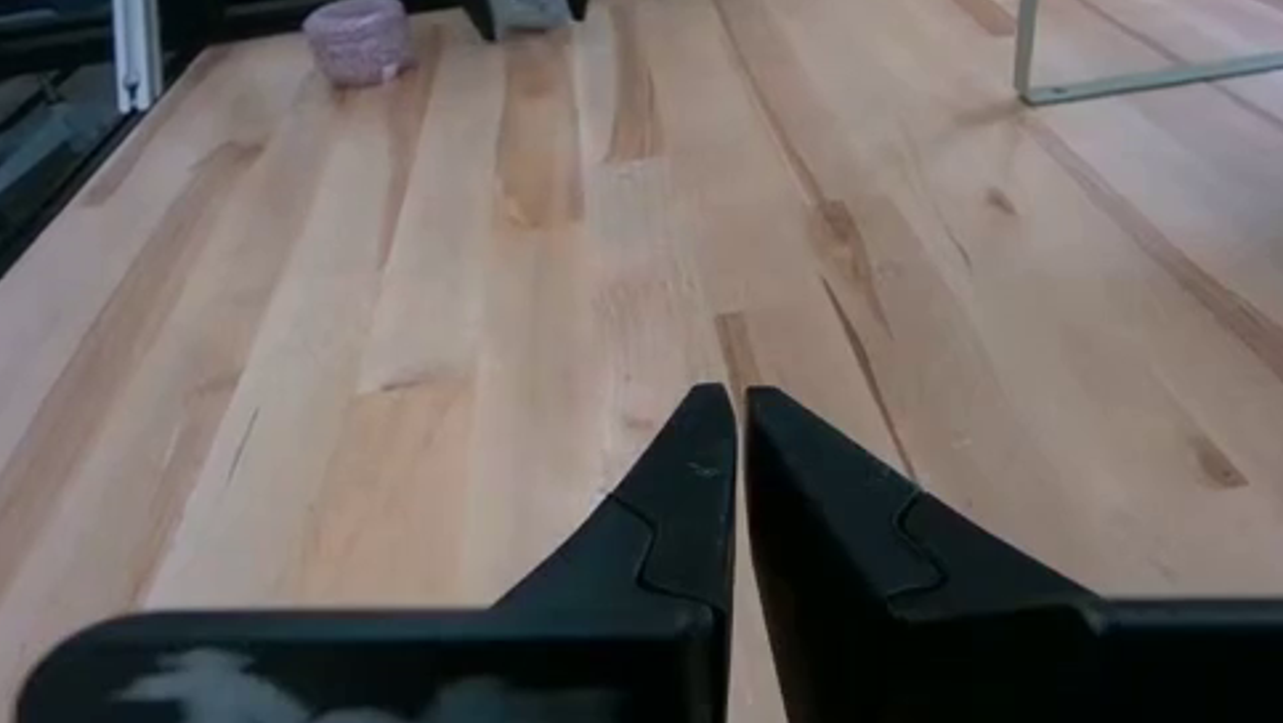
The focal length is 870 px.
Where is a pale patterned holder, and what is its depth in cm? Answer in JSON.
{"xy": [359, 27], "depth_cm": 51.7}
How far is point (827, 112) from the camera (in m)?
0.438
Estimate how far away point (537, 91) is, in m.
0.500
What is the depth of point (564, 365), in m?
0.306
